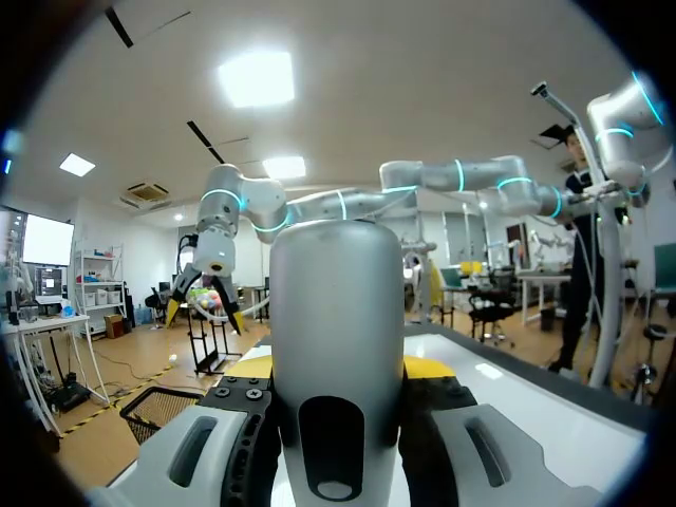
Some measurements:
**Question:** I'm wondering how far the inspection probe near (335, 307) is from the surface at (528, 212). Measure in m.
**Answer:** 0.75

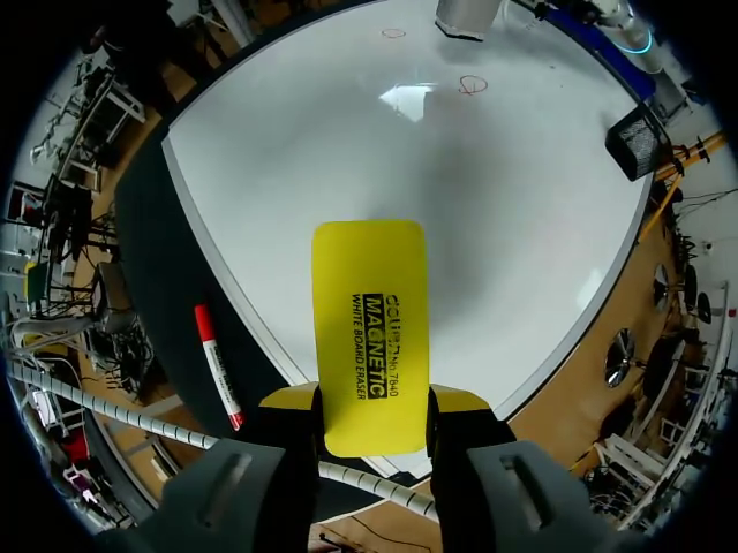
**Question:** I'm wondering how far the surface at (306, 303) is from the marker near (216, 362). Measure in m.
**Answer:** 0.12

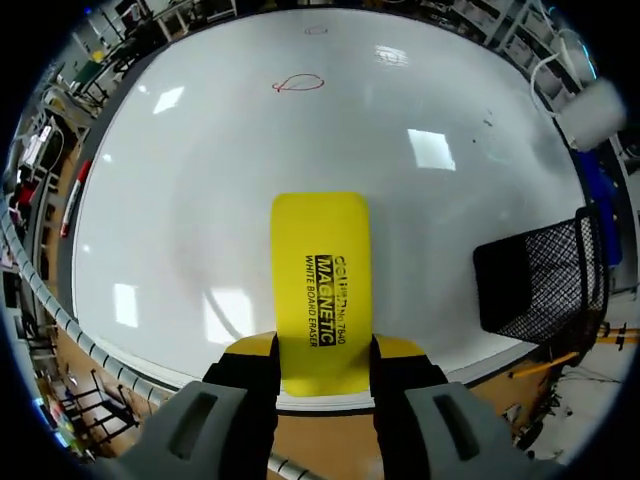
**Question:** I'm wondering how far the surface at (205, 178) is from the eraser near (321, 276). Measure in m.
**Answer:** 0.13

